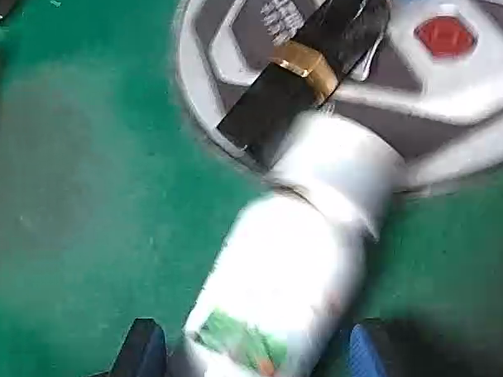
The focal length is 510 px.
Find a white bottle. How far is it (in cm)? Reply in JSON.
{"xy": [281, 285], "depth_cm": 12.1}
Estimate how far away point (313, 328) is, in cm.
12.1
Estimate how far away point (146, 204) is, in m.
0.185
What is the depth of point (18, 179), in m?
0.228
